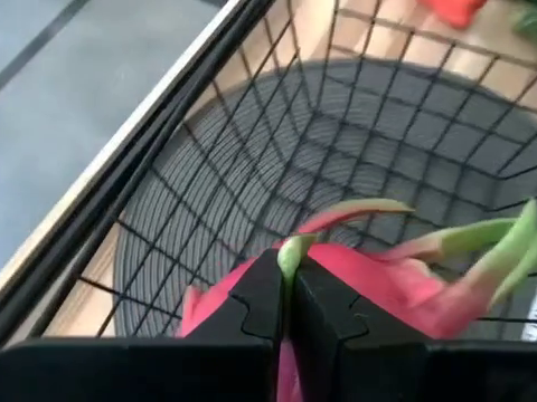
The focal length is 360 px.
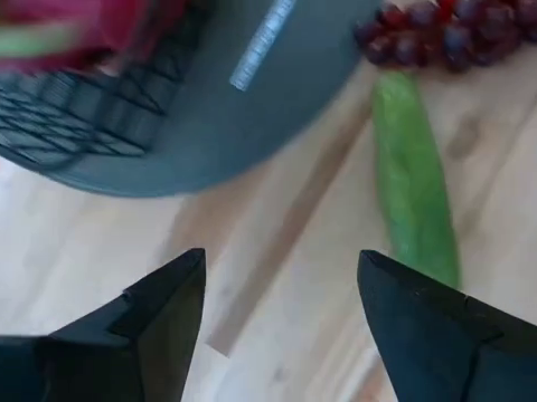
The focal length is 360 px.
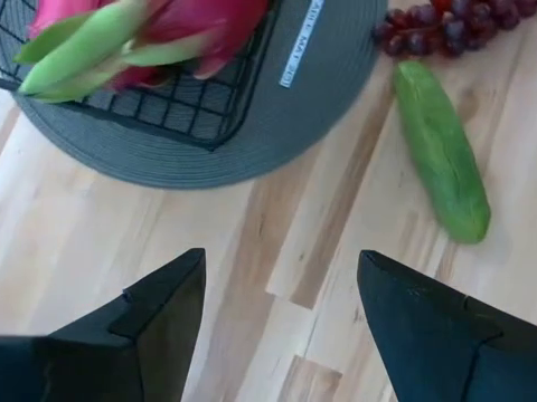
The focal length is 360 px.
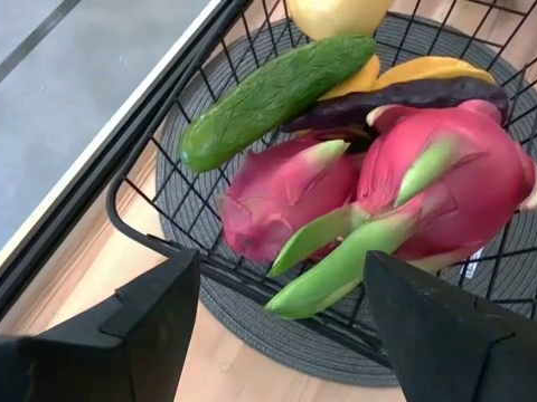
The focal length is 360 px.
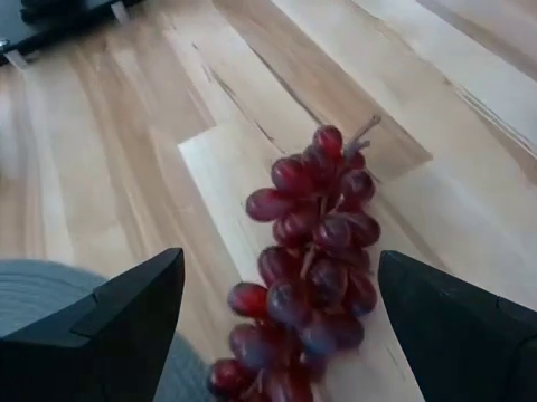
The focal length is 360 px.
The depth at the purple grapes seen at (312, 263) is 6.2 inches.
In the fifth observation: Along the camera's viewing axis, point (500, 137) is 8.4 inches out.
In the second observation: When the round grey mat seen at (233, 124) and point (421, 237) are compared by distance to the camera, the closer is point (421, 237).
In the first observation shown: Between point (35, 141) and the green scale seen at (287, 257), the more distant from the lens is point (35, 141).
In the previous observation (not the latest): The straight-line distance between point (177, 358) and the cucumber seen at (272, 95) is 7.3 inches.
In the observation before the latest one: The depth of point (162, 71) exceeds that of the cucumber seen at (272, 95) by 5.3 inches.
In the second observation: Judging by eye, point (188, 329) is 3.4 inches from the camera.
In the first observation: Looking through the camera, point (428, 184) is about 11.1 inches away.
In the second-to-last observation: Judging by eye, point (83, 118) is 57.3 inches from the camera.
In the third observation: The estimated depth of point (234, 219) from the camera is 12.4 inches.
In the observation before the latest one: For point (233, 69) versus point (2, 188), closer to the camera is point (233, 69).
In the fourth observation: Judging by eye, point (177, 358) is 3.2 inches from the camera.
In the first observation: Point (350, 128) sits 12.0 inches from the camera.
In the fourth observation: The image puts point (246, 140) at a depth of 9.0 inches.
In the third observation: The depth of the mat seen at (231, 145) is 12.6 inches.
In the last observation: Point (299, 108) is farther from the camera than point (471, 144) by 1.4 inches.
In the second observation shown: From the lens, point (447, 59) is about 9.7 inches away.
